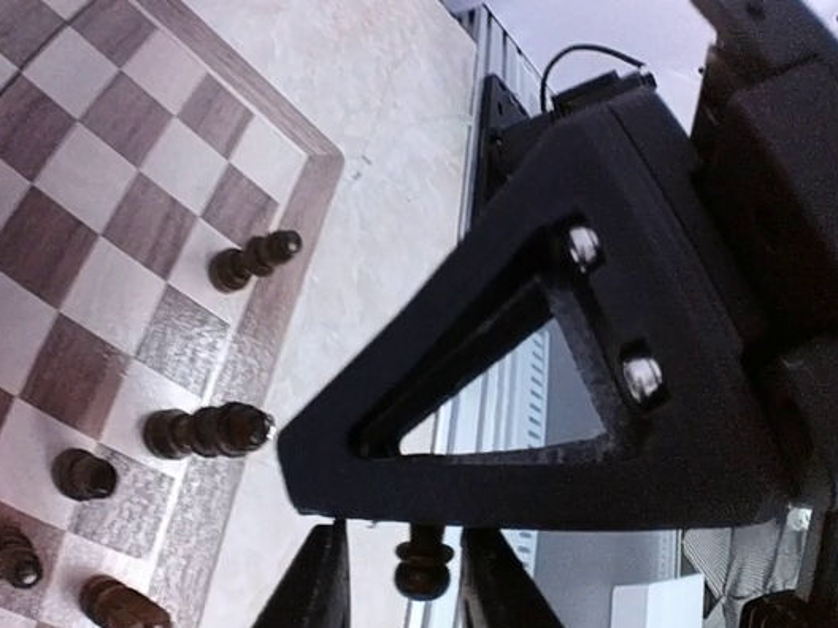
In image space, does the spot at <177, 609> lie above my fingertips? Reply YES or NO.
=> NO
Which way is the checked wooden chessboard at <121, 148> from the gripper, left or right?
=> left
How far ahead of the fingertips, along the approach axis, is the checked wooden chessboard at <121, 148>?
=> 0.123 metres
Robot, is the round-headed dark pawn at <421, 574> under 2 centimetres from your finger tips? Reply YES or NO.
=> YES
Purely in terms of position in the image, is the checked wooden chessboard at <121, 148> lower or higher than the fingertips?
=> higher
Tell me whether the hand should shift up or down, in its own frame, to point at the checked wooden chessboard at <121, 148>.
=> up
